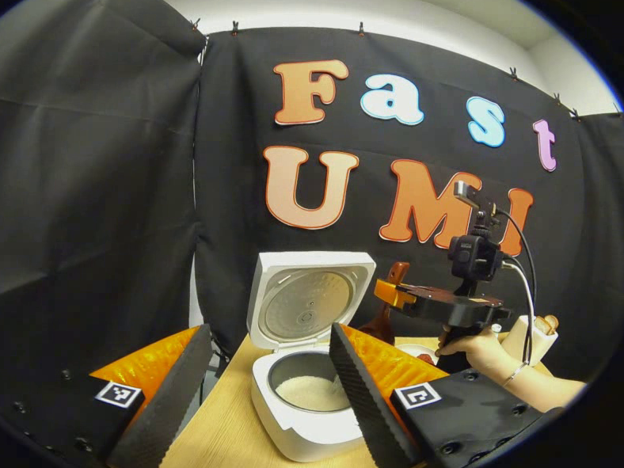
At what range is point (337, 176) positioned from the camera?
84.0 cm

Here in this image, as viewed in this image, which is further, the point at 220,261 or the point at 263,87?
the point at 220,261

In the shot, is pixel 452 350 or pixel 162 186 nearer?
pixel 452 350

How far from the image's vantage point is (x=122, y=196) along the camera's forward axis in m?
0.522

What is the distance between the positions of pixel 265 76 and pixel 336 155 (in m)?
0.454

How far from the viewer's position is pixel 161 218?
0.708 meters

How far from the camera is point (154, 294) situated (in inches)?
27.31

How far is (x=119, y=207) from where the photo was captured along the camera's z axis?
51.5 centimetres

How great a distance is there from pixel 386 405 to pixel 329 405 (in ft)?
1.736

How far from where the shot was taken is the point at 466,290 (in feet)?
0.860

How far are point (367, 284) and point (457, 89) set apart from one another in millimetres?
923

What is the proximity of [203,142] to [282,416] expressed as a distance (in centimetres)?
97.7

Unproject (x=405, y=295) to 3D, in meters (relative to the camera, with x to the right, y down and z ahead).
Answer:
(0.122, 0.090, 0.304)

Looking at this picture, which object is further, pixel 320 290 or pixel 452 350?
pixel 320 290

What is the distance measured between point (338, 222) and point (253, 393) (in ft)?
2.143

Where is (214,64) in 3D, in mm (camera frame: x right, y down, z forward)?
(-364, -786, 753)

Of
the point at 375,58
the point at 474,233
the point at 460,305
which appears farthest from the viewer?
the point at 375,58

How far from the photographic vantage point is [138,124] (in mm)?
524

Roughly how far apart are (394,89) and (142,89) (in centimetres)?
85.1

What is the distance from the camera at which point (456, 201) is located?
0.814 meters

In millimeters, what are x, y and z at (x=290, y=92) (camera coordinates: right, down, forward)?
(-60, -587, 791)

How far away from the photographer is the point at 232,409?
0.428 meters

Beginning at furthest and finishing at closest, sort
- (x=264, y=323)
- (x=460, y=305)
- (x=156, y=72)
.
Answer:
1. (x=156, y=72)
2. (x=264, y=323)
3. (x=460, y=305)
